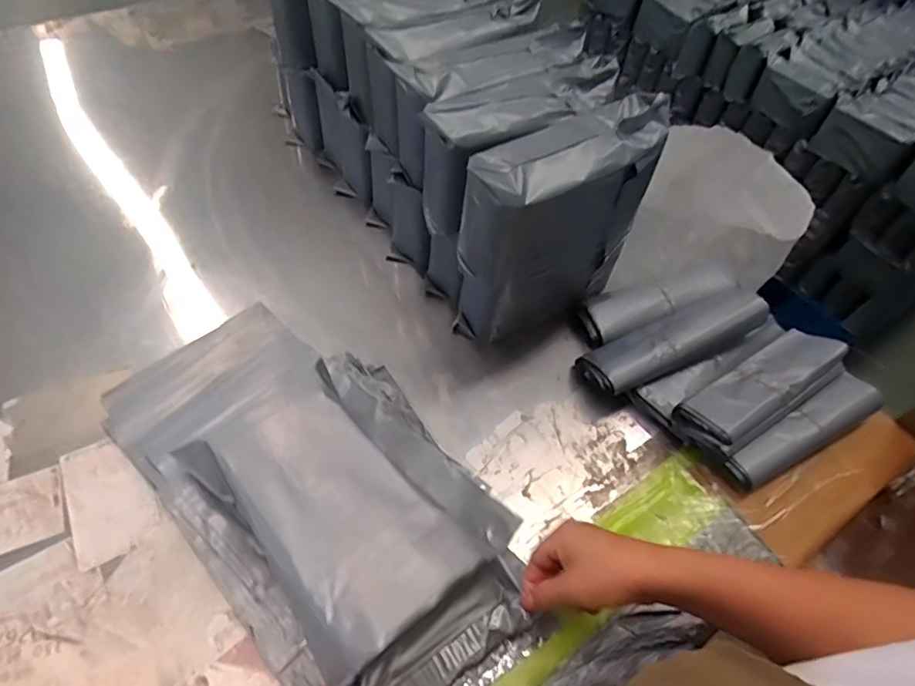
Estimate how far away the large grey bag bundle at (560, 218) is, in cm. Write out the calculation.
Opposite edges: (666, 97), (458, 330)
Real span: about 33.5 cm
Span in pixels = sqrt((666 - 458)^2 + (330 - 97)^2) = 312 px
Focal length: about 570 px
Depth = focal length * real span / span in pixels = 570 * 33.5 / 312 = 61.2 cm
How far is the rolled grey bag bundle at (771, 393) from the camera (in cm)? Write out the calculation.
Opposite edges: (702, 429), (836, 339)
Real span: about 16.8 cm
Span in pixels = sqrt((836 - 702)^2 + (429 - 339)^2) = 161 px
Depth = focal length * real span / span in pixels = 570 * 16.8 / 161 = 59.5 cm
